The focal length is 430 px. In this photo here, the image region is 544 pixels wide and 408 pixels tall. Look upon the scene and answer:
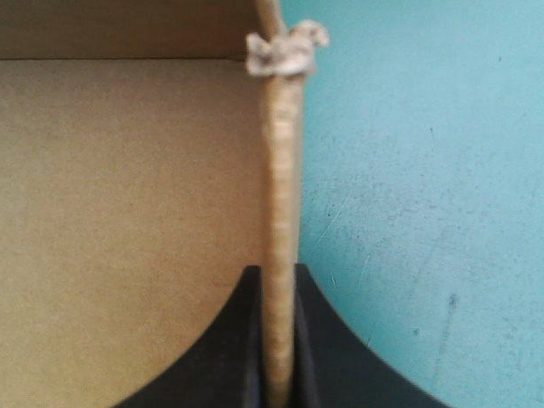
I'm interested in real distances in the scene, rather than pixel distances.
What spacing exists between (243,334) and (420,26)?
1.295 feet

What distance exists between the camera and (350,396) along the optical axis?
2.54 inches

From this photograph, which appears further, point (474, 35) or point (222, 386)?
point (474, 35)

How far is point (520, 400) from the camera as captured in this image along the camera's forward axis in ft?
1.071

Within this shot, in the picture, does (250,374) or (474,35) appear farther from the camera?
(474,35)

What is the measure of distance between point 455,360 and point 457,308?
1.51 inches

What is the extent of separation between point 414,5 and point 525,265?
0.821 ft

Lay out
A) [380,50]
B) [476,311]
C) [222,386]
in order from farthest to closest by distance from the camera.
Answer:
[380,50], [476,311], [222,386]

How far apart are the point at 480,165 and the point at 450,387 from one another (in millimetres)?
177

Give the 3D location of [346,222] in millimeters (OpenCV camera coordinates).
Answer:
(65, 16, 380)

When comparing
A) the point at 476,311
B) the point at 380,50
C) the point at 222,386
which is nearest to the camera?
the point at 222,386

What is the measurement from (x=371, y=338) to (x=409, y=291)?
0.049 m

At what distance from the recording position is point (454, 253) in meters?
0.357

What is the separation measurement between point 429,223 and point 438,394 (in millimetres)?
130

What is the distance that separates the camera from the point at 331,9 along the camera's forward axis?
1.387 ft

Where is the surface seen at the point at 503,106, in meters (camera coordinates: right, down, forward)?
(0.197, -0.083, 0.371)

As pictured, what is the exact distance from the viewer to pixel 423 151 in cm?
37.9

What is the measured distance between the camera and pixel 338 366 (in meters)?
0.074

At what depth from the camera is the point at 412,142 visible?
38.2 cm

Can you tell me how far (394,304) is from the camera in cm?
35.8

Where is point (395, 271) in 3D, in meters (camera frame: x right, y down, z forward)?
(0.102, 0.055, 0.363)

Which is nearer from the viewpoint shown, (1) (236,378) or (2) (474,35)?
(1) (236,378)

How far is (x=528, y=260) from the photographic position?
344mm
